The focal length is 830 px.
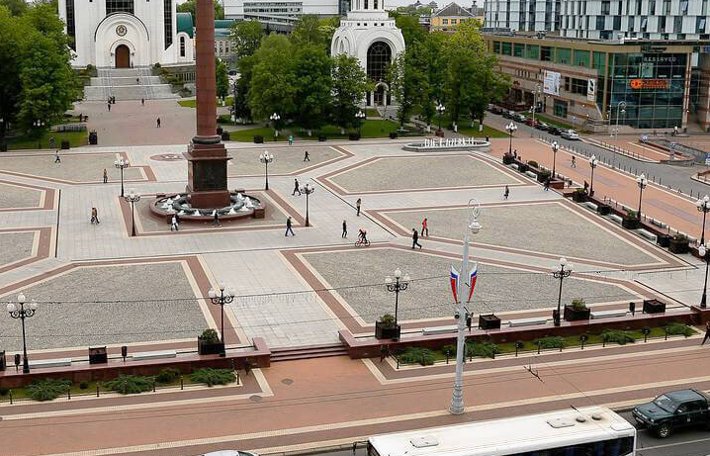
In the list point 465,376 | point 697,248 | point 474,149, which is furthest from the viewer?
point 474,149

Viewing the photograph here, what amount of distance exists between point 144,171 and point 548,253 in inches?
1205

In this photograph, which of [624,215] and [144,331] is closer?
[144,331]

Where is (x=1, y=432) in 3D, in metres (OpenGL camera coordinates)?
(-10.09, -5.87, -23.22)

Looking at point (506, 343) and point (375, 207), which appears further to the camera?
point (375, 207)

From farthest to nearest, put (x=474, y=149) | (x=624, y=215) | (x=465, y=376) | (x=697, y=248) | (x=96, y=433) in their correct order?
1. (x=474, y=149)
2. (x=624, y=215)
3. (x=697, y=248)
4. (x=465, y=376)
5. (x=96, y=433)

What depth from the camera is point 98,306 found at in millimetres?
32609

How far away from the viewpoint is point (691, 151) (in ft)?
241

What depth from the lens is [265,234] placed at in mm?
43722

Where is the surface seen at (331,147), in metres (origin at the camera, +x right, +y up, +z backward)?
(-2.01, 6.84, -70.67)

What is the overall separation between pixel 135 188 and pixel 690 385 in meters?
36.1

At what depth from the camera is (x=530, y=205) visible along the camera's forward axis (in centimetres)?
5236

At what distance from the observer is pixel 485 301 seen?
34.9 m

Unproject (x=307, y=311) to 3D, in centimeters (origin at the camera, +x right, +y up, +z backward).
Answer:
(-191, -325, -3290)

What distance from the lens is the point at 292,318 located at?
32125 mm

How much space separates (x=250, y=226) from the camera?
45342 millimetres

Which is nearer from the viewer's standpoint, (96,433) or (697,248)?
(96,433)

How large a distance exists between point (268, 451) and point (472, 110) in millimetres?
61699

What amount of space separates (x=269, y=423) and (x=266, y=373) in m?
3.44

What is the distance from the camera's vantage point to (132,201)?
143ft

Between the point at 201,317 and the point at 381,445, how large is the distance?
13457mm

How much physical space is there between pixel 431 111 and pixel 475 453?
61.8 meters

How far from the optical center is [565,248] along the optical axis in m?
43.3
